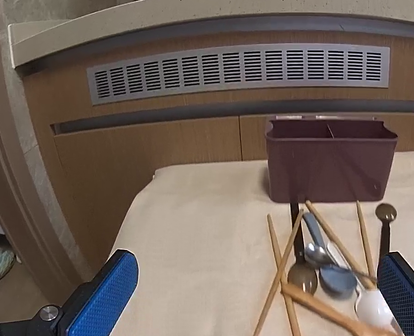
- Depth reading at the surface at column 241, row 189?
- Close to 458 mm.
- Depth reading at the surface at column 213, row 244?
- Close to 351 mm.
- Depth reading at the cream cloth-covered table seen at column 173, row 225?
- Close to 399 mm.
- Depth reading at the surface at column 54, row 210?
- Close to 679 mm.
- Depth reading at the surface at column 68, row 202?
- Close to 694 mm.
